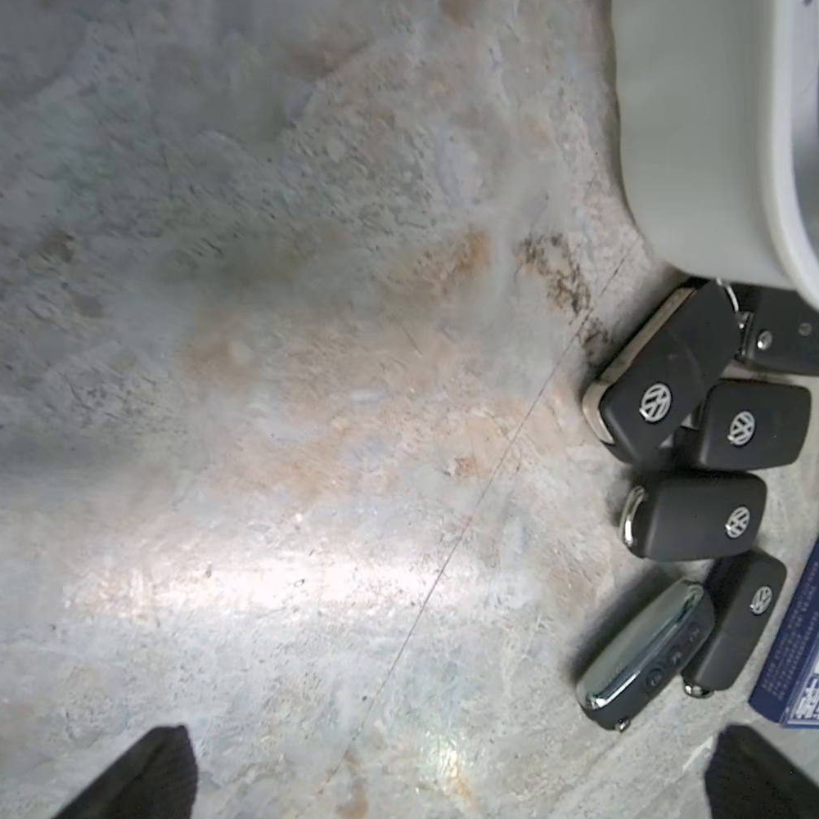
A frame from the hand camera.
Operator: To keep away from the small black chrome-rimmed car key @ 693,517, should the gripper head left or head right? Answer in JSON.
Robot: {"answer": "left"}
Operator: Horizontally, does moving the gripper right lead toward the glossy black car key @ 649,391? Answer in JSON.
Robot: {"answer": true}
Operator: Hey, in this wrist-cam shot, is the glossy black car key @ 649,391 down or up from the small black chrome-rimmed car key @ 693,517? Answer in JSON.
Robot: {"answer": "up"}
